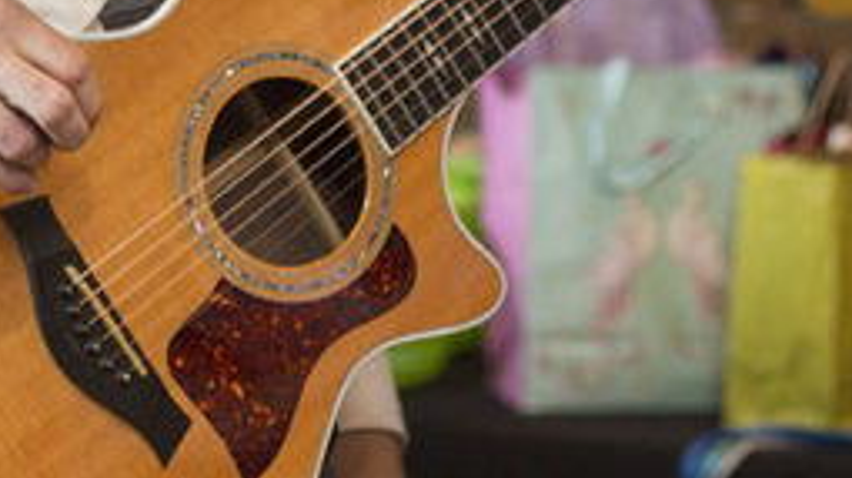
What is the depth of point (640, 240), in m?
3.309
